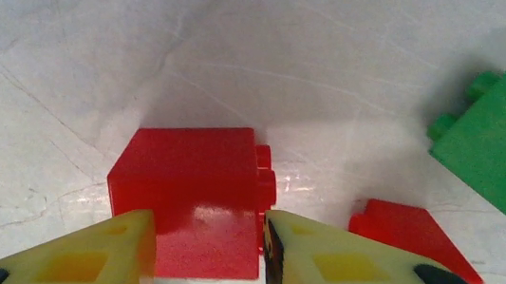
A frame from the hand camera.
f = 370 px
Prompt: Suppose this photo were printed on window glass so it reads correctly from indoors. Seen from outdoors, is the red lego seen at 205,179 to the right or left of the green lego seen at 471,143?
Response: Right.

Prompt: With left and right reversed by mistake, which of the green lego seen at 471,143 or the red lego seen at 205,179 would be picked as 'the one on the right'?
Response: The red lego.

